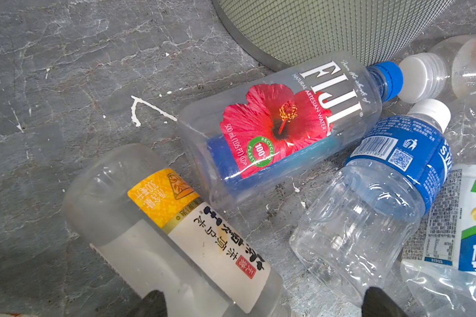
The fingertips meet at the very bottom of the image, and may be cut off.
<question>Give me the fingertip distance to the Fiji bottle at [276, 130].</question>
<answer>I estimate 8.7cm.</answer>
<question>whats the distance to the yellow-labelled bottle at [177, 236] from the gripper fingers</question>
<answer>Around 6.0cm, I'd say.</answer>
